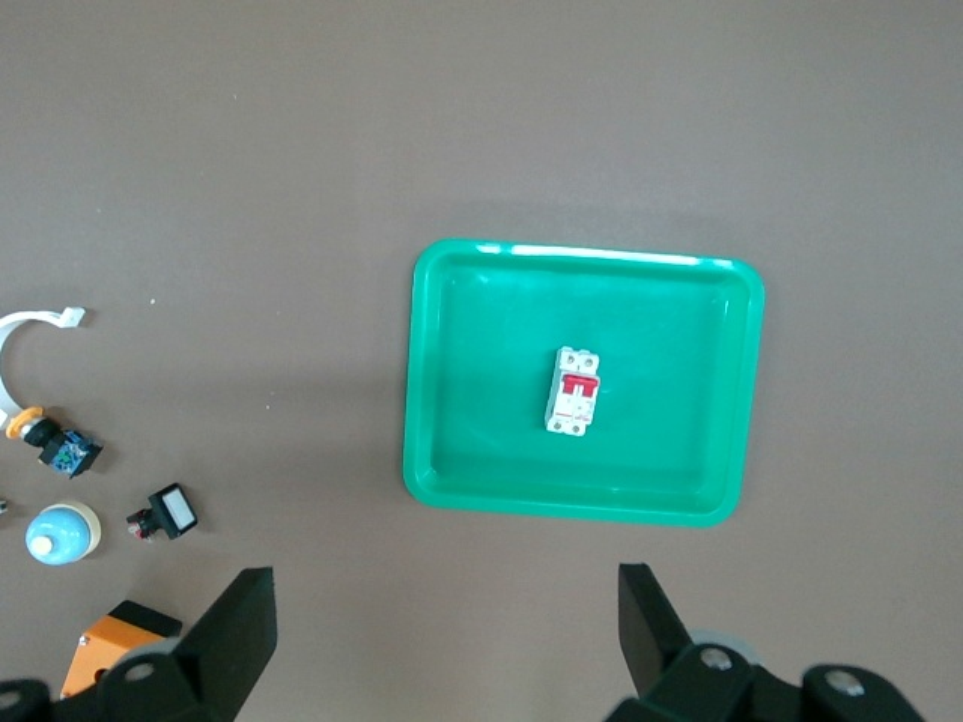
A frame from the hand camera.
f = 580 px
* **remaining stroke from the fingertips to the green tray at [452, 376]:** 16.9 in
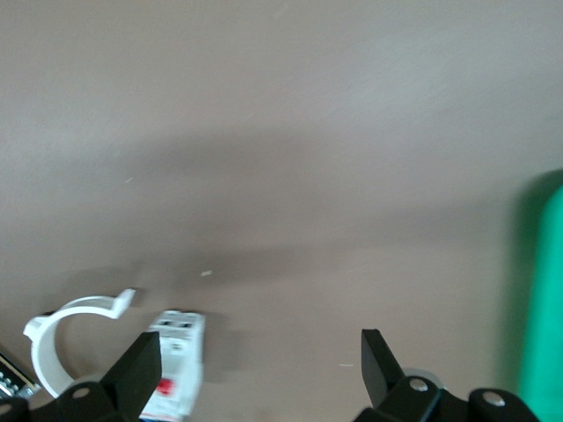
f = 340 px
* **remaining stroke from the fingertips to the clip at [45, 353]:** 5.8 in
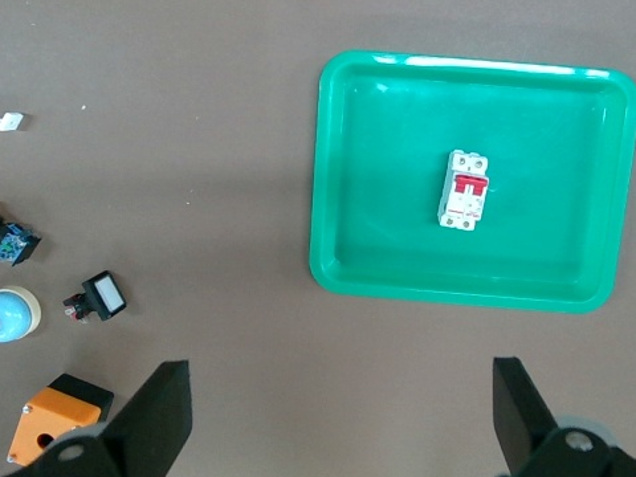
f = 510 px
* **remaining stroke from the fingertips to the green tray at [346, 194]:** 16.4 in
